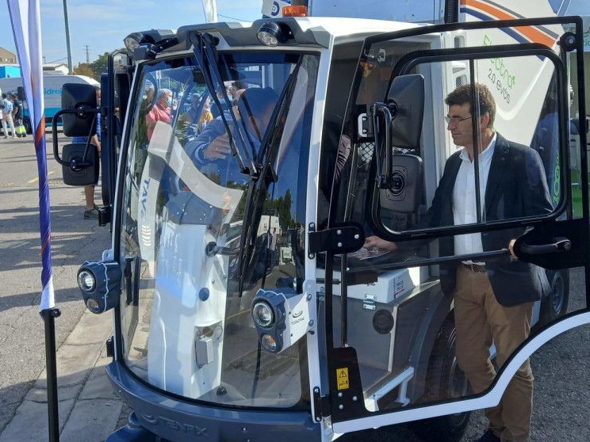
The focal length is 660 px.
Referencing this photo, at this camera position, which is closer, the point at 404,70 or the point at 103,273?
the point at 404,70

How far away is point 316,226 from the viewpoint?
2537mm

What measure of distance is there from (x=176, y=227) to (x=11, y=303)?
4207 mm

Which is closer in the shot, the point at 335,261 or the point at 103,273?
the point at 335,261

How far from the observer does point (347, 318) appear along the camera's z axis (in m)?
2.65

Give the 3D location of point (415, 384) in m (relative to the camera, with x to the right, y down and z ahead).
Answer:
(0.53, 0.71, 2.88)

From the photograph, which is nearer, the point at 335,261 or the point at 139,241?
the point at 335,261

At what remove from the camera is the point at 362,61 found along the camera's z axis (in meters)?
2.52

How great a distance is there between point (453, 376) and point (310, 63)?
1.55m

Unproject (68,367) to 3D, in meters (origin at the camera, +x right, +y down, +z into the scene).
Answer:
(-1.63, 1.06, 5.01)

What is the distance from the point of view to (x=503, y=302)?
9.72ft

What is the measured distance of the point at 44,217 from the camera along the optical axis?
2.48 metres

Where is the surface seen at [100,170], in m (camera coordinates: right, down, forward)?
(-1.02, -0.27, 3.54)

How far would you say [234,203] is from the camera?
2634 mm

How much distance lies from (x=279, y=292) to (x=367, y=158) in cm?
61

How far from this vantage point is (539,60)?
277cm

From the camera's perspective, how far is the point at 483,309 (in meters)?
3.03

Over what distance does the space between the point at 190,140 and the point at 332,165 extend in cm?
63

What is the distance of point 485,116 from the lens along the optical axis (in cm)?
274

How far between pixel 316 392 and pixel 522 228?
1168mm

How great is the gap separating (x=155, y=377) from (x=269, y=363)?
55cm
